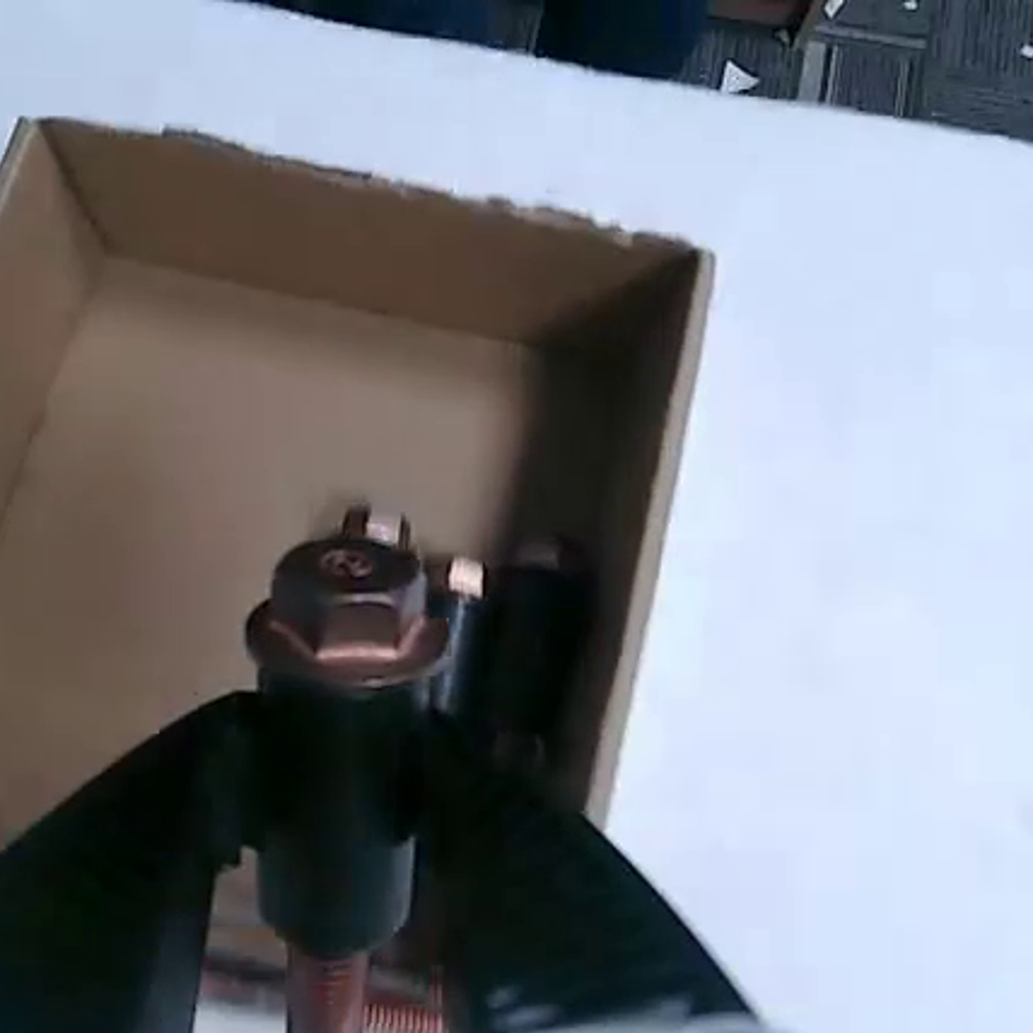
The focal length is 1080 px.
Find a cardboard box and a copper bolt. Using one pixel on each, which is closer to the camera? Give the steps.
Cardboard box: at (199, 343), depth ≈ 28.8 cm
Copper bolt: at (329, 990), depth ≈ 14.5 cm
Compare the depths: 14.5 < 28.8
Answer: copper bolt
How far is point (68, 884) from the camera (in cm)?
10.1
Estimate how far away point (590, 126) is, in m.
0.305
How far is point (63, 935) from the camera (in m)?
0.094
